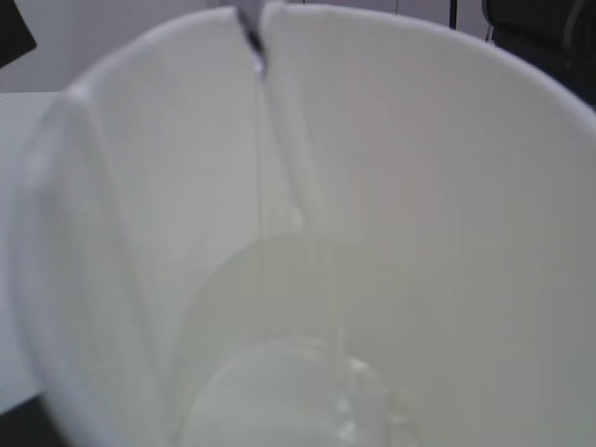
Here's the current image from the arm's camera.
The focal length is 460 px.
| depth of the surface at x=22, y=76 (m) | 0.611 |
